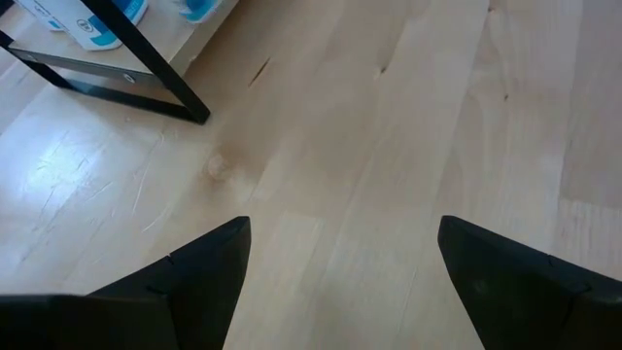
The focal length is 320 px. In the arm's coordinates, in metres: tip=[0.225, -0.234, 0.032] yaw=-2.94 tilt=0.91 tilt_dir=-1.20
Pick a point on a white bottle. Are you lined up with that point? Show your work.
White bottle: at (83, 25)
Going straight down, the gripper lands at: (356, 266)
Gap right in the image ≈ -0.150 m
Gap up in the image ≈ 0.139 m
Image right, in the arm's axes = (cos(yaw), sin(yaw)) = (cos(-2.94), sin(-2.94)) = (-0.980, -0.200)
Image up, in the arm's axes = (-sin(yaw), cos(yaw)) = (0.200, -0.980)
Move = gap right × image right + gap up × image up = -0.150 × (-0.980, -0.200) + 0.139 × (0.200, -0.980) = (0.175, -0.106) m
New position = tip + move = (0.225, -0.234) + (0.175, -0.106) = (0.400, -0.340) m
Distance to move = √(0.175² + (-0.106)²) = 0.205 m
Lined up (within 0.02 m)? 0.205 ≥ 0.02, so no
